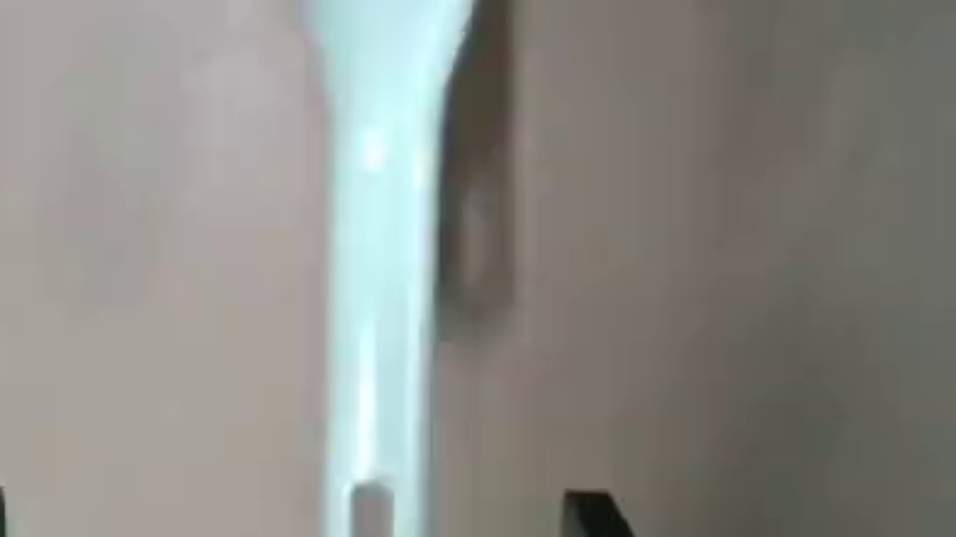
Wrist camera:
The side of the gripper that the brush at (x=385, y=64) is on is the right.
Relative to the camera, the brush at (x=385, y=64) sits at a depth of nineteen centimetres.
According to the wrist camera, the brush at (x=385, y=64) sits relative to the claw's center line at seven centimetres up.
